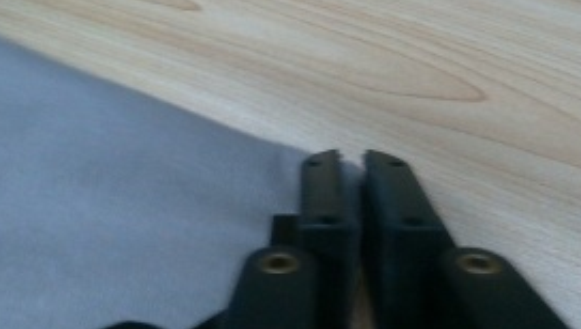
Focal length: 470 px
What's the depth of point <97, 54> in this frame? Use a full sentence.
From where the picture was taken, point <97, 54> is about 0.156 m away.
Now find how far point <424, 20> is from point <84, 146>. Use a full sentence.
Between point <84, 146> and point <424, 20>, the distance is 0.110 m.
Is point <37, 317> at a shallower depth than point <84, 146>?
Yes.
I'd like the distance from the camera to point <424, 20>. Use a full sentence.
In this image, the depth of point <424, 20> is roughly 0.150 m.
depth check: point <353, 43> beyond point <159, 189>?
Yes.
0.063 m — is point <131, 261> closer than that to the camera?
No.
